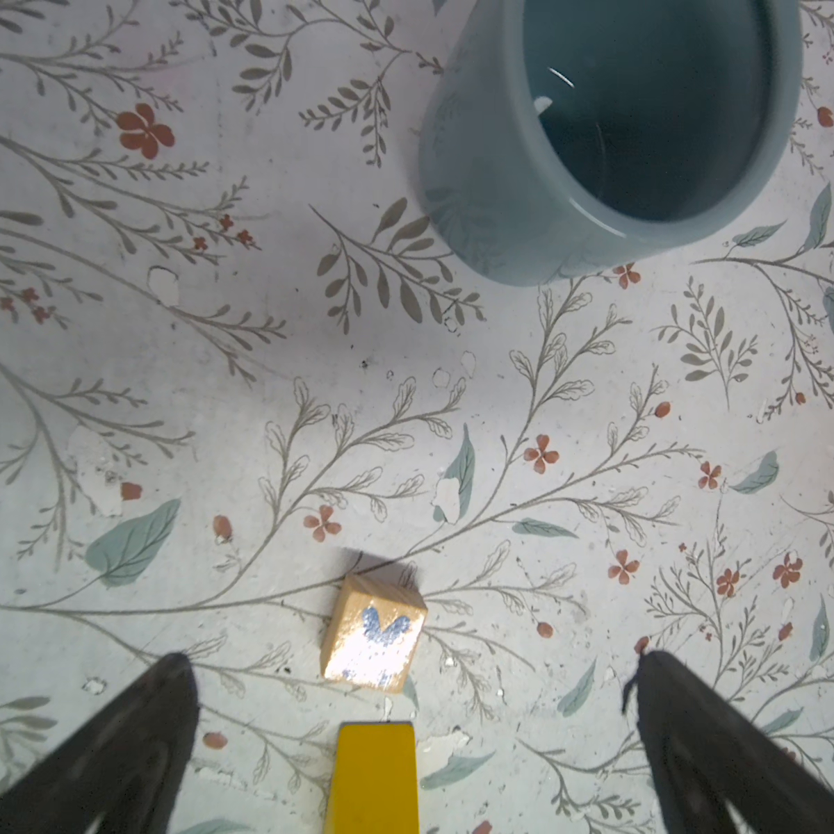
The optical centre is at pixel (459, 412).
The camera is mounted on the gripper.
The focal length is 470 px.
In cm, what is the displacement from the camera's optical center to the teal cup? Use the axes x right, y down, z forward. (6.3, -9.3, 15.6)
